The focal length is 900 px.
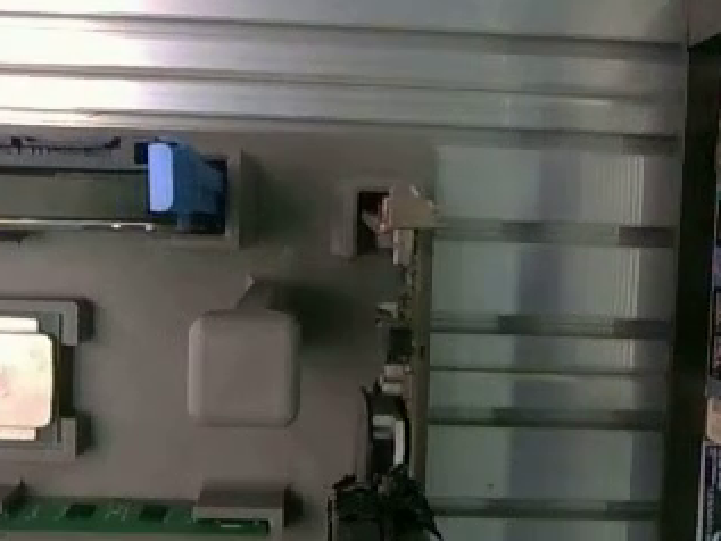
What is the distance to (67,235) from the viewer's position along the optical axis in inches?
14.42

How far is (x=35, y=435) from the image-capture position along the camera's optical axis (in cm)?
35.8

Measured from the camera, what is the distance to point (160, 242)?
36.9 cm

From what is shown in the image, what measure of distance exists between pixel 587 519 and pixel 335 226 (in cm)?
16.8

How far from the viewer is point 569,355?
38.9 cm

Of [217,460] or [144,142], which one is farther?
[217,460]

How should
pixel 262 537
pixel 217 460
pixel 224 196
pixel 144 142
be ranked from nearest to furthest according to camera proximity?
pixel 144 142
pixel 224 196
pixel 262 537
pixel 217 460

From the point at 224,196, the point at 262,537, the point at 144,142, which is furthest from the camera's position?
the point at 262,537

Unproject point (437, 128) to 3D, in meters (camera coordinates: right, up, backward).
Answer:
(0.033, 0.060, -0.380)

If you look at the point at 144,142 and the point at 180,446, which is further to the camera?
the point at 180,446

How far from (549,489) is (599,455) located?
0.086ft

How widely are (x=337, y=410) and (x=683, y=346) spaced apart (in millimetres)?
146

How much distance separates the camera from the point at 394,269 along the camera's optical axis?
37.8 cm

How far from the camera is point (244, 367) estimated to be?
0.768 ft

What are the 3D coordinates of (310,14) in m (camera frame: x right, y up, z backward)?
(-0.021, 0.107, -0.372)

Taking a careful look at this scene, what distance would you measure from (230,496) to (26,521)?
0.081 meters

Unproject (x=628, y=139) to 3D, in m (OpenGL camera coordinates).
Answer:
(0.115, 0.056, -0.384)

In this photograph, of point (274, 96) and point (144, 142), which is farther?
point (274, 96)

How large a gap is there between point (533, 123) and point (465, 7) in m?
0.057

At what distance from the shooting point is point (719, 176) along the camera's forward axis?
1.194 feet

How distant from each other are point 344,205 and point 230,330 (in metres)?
0.114

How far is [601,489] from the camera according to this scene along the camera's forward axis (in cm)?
39.2

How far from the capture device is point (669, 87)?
38.2cm
